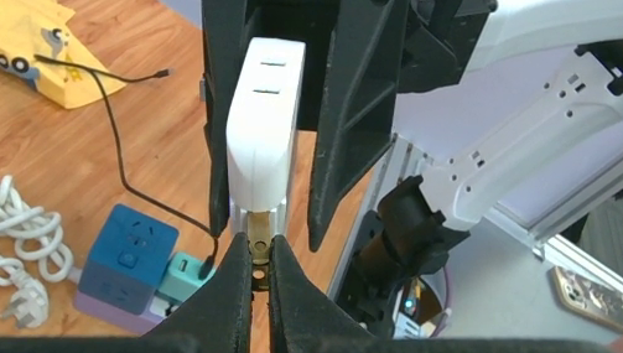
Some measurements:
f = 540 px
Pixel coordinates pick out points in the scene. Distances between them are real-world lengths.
| range pixel (166, 3) to pixel (40, 143) | 0.424 metres |
| viewer distance to pixel (166, 3) | 0.876 metres |
| pixel (13, 22)–pixel (489, 94) distance | 0.653 metres |
| point-to-point distance pixel (576, 323)–pixel (494, 280) | 0.145 metres |
| pixel (489, 94) camera distance | 0.821 metres |
| pixel (494, 280) camera depth | 0.778 metres |
| pixel (576, 323) distance to camera | 0.807 metres |
| estimated depth of pixel (40, 143) | 0.540 metres |
